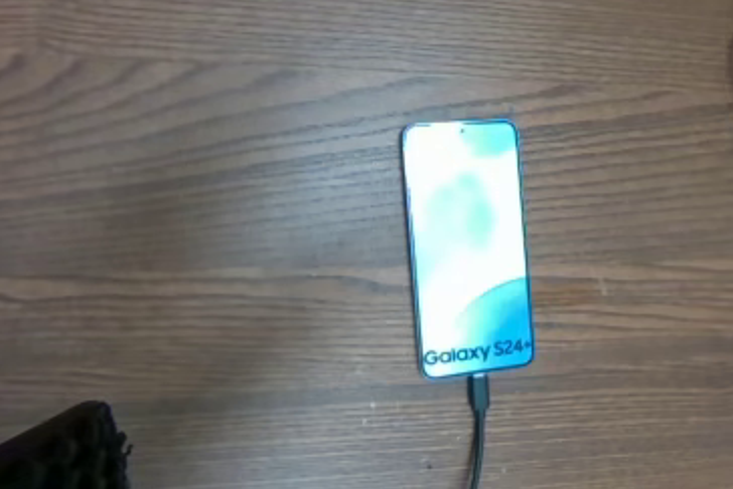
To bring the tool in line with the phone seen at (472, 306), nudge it right.
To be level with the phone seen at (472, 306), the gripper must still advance 0.27 m.
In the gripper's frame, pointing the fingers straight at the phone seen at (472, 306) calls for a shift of 0.02 m to the right and 0.16 m down.
